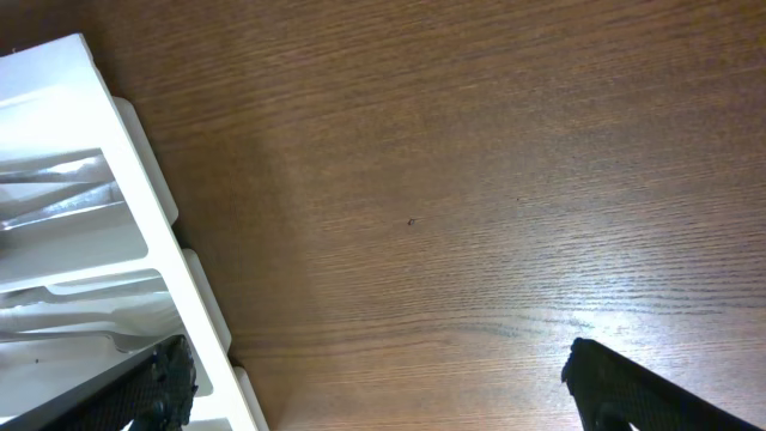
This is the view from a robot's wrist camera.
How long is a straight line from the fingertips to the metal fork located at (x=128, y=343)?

290 millimetres away.

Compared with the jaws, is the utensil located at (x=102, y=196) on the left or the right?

Left, no doubt.

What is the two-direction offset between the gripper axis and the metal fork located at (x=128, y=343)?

It's 196 millimetres left and 145 millimetres down.

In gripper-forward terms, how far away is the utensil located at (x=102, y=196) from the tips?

It's 167 millimetres.

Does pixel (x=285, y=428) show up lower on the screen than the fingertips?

Yes.

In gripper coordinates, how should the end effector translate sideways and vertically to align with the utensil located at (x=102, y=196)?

The gripper should go 188 millimetres left and 26 millimetres down.

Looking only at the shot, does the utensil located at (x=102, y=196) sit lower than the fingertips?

No.

